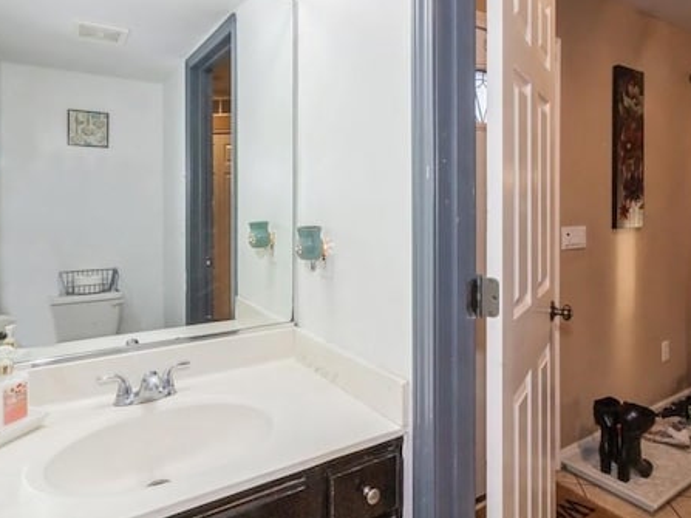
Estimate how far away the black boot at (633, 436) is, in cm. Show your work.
Edges: (632, 402), (627, 481)
Physical span ≈ 33.6 cm
Apparent span = √((632 − 627)² + (481 − 402)²) = 79 px
Focal length ≈ 480 px
Distance from the camera = focal length × physical span ÷ apparent span = 480 × 33.6 ÷ 79 = 204.2 cm
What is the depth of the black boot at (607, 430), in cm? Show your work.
Edges: (606, 396), (606, 474)
Physical span ≈ 34.1 cm
Apparent span = 474 − 396 = 78 px
Distance from the camera = focal length × physical span ÷ apparent span = 480 × 34.1 ÷ 78 = 209.8 cm
